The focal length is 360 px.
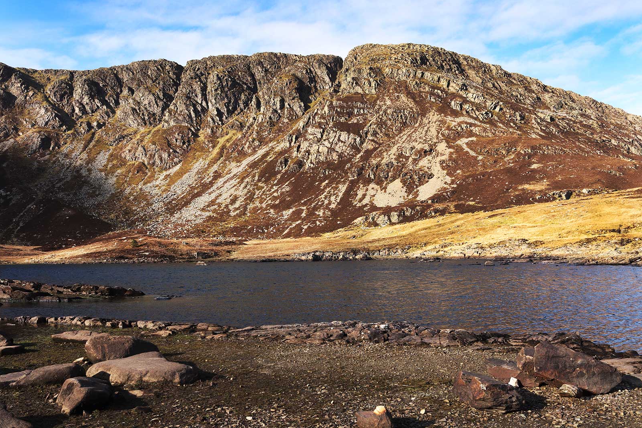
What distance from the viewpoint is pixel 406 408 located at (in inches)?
669

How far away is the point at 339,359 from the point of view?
2594 cm

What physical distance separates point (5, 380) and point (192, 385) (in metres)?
11.2

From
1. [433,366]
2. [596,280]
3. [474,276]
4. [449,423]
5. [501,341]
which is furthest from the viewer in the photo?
[474,276]

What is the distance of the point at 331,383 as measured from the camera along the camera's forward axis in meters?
20.8

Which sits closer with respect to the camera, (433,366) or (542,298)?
(433,366)

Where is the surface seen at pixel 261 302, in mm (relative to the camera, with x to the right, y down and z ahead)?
(-8623, 12825, 51264)

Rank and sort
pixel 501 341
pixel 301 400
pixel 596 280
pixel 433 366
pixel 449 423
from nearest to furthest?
pixel 449 423, pixel 301 400, pixel 433 366, pixel 501 341, pixel 596 280

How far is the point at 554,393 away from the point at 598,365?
2.79m

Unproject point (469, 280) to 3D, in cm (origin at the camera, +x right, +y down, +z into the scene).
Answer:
(2661, 1194, 6354)

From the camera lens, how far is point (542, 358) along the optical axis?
63.7ft

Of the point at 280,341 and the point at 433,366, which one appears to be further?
the point at 280,341

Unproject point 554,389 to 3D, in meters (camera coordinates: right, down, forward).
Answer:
(12.33, 9.32, 18.74)

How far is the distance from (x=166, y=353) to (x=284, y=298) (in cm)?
2625

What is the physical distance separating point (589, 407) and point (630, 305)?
31.7 m

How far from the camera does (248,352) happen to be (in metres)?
28.0

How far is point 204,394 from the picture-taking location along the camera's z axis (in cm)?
1941

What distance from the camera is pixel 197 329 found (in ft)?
120

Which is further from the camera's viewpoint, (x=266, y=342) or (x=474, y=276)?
(x=474, y=276)

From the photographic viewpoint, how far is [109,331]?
37.5 m

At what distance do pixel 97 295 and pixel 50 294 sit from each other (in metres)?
8.86

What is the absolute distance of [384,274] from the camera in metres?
76.6

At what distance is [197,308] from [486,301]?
38.3 meters
